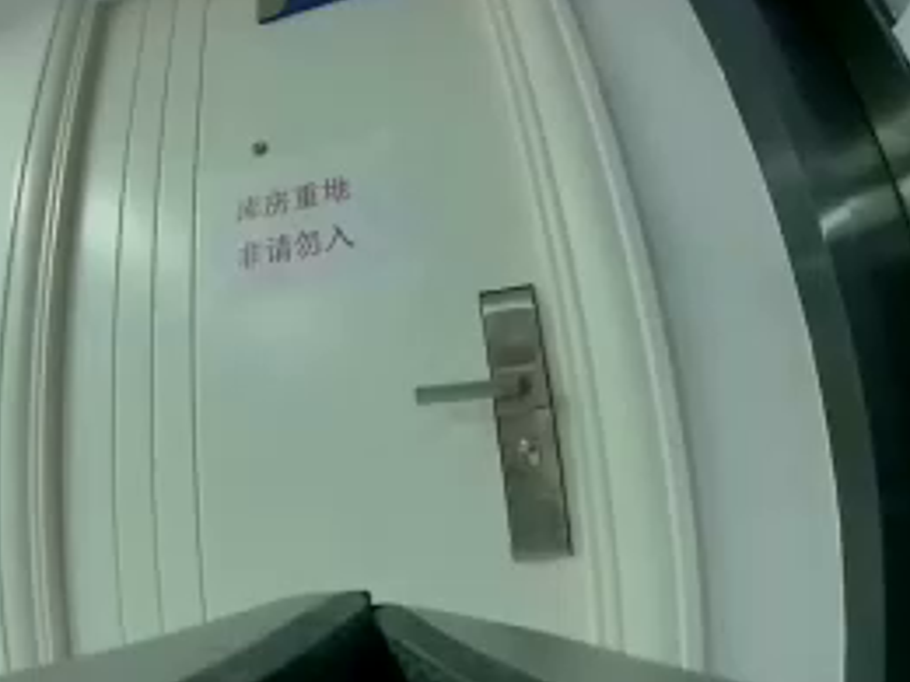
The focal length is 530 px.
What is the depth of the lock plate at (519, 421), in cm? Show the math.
Actual span ~ 33.6 cm
Opposite edges: (506, 288), (545, 558)
Apparent span = sqrt((545 - 506)**2 + (558 - 288)**2) = 273 px
Distance = focal length * actual span / apparent span = 530 * 33.6 / 273 = 65.2 cm
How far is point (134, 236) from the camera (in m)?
0.858
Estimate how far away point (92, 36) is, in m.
1.001
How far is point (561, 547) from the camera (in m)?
0.580
